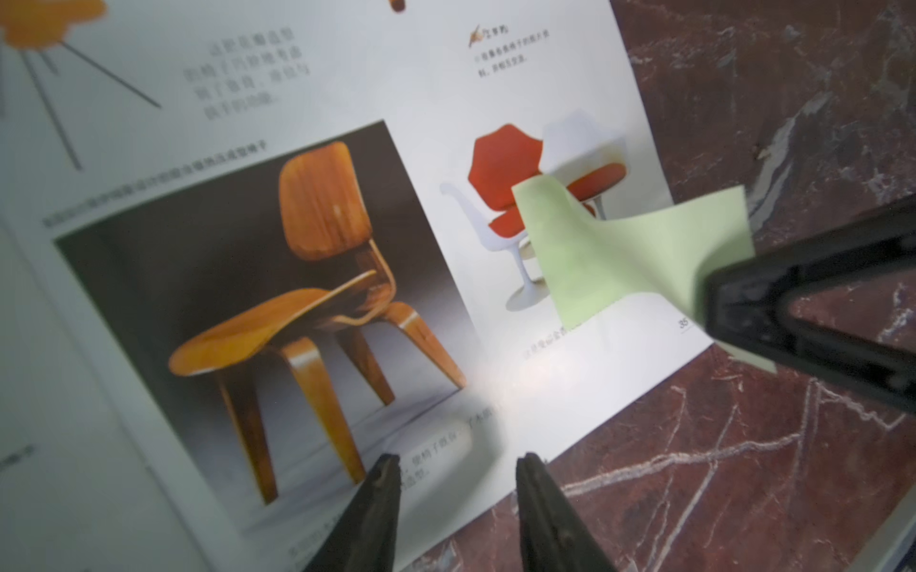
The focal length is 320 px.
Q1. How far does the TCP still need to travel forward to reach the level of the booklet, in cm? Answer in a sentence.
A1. Counting only the direction the gripper points, the booklet is ahead of the jaw tips by 2.9 centimeters.

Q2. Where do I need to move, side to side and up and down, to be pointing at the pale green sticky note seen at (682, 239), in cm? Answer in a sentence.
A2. The lateral and vertical move bringing the gripper in line with the pale green sticky note is 5.6 centimeters to the right and 6.1 centimeters up.

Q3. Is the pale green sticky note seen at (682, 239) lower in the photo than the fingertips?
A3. No.

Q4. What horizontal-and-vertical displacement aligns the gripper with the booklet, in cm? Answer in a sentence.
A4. The end effector points straight at the booklet after shifting 5.3 centimeters to the left and 7.6 centimeters up.

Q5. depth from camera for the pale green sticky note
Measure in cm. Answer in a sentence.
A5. The distance between the lens and the pale green sticky note is 8.0 centimeters.

